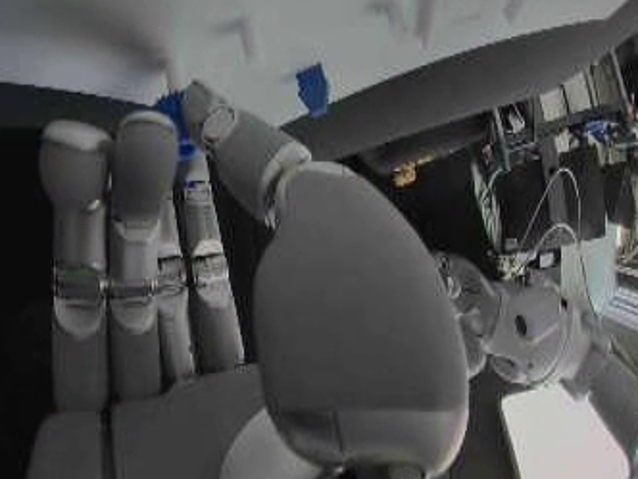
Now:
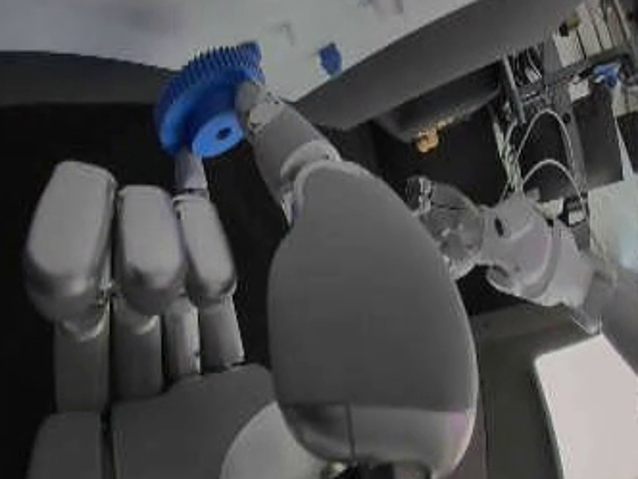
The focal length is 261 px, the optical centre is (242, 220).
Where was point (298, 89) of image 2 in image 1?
[266, 121]
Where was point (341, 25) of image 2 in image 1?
[333, 39]
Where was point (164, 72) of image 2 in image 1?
[50, 91]
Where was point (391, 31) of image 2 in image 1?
[399, 60]
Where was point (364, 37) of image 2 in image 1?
[363, 62]
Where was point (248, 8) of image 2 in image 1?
out of view
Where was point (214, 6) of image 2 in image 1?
out of view
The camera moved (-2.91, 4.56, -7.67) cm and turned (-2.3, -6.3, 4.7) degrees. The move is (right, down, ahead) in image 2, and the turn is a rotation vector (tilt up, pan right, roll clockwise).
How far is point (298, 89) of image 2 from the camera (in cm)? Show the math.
Match in image 1: (266, 121)
Lens distortion: too large to triangulate
Depth by eye: about 31.3 cm
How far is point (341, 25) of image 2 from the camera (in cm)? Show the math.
Match in image 1: (333, 39)
Lens distortion: too large to triangulate
Depth by eye: about 19.7 cm
